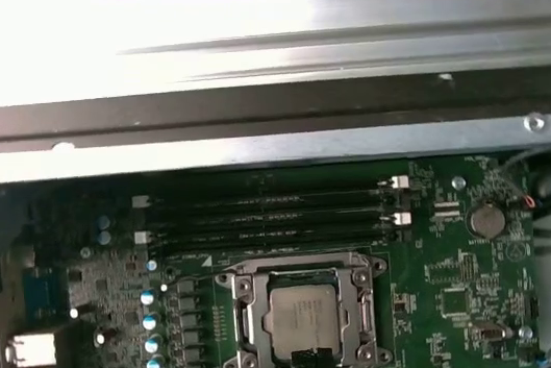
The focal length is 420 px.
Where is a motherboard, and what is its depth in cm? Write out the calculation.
Location: (176, 287)
Edge pixels: (26, 308), (535, 297)
Size in the image = √((535 − 26)² + (308 − 297)²) = 509 px
True size ≈ 30.2 cm
Distance = focal length × true size / size in the image = 420 × 30.2 / 509 = 24.9 cm
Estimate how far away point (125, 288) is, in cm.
25.1
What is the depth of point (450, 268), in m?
0.250
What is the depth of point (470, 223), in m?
0.246
